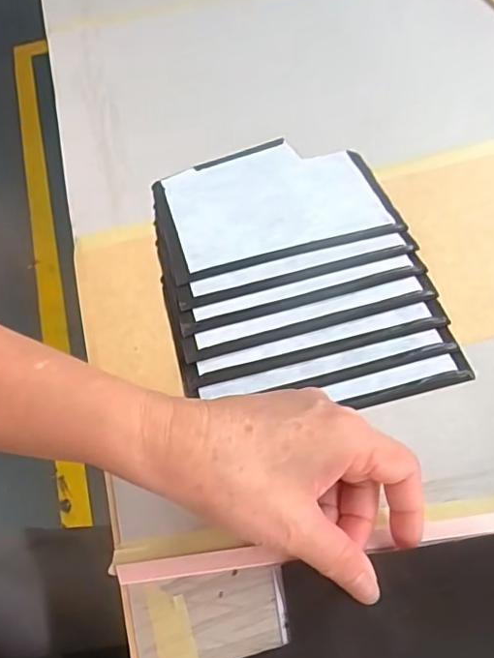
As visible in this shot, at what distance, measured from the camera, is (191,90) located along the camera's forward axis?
29.19 inches

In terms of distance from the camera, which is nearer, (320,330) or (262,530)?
(262,530)

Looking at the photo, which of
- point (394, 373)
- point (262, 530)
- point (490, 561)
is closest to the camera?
point (262, 530)

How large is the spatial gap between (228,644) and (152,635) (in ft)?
0.12

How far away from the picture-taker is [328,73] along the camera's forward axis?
73.6cm

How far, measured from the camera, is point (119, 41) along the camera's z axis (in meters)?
0.68

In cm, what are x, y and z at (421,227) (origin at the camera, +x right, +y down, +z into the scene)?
(12.6, -7.2, 41.4)

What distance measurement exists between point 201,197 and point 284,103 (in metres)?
0.37

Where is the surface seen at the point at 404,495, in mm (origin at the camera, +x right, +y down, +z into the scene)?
(75, 80, 264)

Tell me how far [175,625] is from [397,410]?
0.17m

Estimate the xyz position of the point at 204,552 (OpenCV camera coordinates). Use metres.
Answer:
(-0.022, 0.117, 0.285)

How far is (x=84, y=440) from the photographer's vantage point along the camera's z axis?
22.9 cm

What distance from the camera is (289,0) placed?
662 mm

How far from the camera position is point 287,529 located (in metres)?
0.23

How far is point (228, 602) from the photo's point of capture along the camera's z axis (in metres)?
0.27

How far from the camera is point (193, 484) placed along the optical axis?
0.22 meters

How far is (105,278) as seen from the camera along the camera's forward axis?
412 mm

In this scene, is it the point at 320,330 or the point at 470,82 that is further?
the point at 470,82

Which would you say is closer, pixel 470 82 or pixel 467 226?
pixel 467 226

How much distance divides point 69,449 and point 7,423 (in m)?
0.03

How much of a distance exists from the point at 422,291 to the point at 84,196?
59.3cm

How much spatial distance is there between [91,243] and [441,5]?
19.79 inches

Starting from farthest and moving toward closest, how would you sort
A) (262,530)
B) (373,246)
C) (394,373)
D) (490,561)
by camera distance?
1. (373,246)
2. (394,373)
3. (490,561)
4. (262,530)
